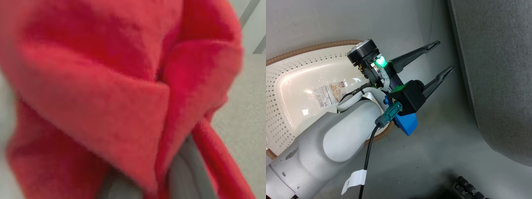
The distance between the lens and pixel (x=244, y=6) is ninety-five centimetres.
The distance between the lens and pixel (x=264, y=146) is thirty centimetres.
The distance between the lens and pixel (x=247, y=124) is thirty-two centimetres.
